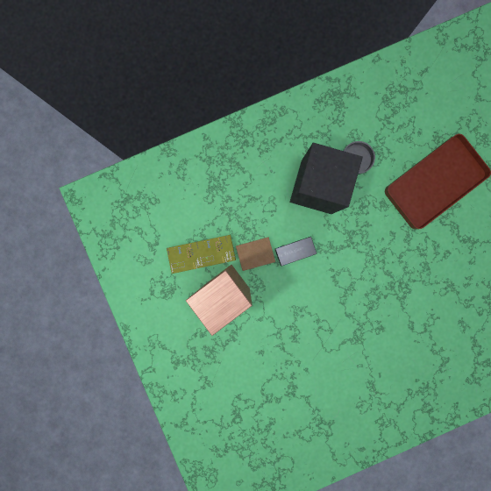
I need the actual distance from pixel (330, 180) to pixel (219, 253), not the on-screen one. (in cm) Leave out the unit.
22.3

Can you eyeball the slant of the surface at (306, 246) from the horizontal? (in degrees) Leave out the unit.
0

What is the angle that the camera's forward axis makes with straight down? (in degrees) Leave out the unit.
1

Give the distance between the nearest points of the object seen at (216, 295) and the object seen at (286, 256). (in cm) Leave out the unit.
7.1

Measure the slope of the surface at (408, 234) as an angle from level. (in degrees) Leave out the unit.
0

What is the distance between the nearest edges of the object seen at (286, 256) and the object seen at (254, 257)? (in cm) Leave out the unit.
0.5

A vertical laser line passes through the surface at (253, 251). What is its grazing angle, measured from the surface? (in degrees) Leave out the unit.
90

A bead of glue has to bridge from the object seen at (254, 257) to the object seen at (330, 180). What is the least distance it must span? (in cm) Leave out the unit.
7.6

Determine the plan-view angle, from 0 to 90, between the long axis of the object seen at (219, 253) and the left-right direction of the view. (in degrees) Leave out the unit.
12

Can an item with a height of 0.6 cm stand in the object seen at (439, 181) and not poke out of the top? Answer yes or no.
Yes

